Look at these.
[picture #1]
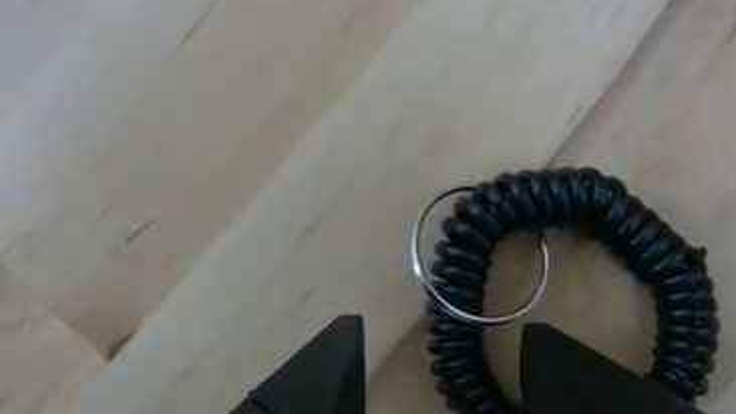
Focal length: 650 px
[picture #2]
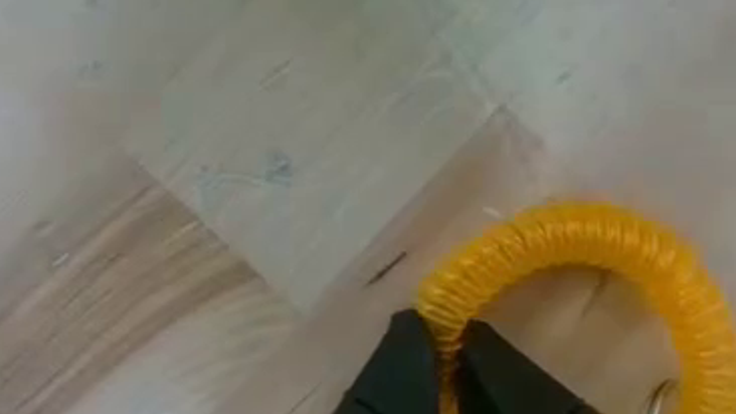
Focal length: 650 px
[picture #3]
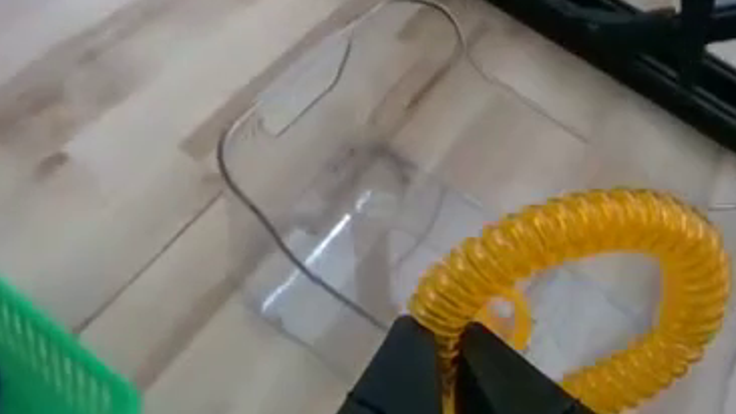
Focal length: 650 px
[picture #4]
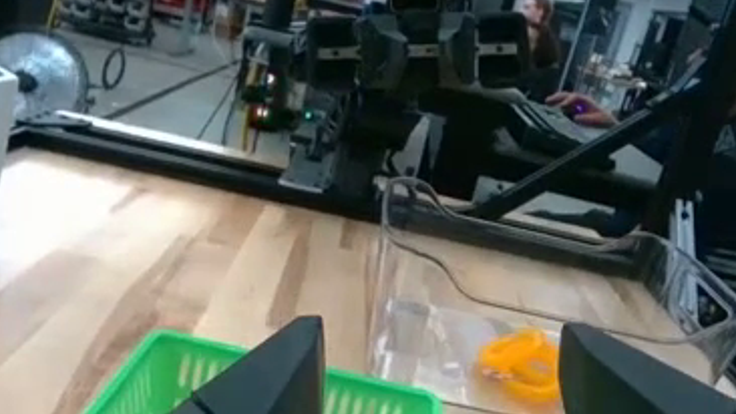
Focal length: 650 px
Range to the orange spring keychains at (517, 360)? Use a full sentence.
The estimated depth of the orange spring keychains at (517, 360) from the camera is 17.7 inches.
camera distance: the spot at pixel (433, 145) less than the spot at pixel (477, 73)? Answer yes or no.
no
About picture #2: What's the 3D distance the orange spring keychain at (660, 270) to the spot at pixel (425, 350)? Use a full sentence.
The vector from the orange spring keychain at (660, 270) to the spot at pixel (425, 350) has a length of 1.5 inches.
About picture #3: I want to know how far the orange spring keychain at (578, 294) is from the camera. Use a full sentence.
From the look of it, the orange spring keychain at (578, 294) is 16.5 inches from the camera.
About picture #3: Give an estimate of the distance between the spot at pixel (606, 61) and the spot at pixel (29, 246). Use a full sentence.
Taking depth into account, the spot at pixel (606, 61) and the spot at pixel (29, 246) are 17.6 inches apart.
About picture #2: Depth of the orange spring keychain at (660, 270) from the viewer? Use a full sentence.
Measured from the camera, the orange spring keychain at (660, 270) is 3.9 inches away.
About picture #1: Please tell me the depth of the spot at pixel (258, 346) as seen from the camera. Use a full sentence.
Seen from the camera, the spot at pixel (258, 346) lies at a depth of 5.3 inches.
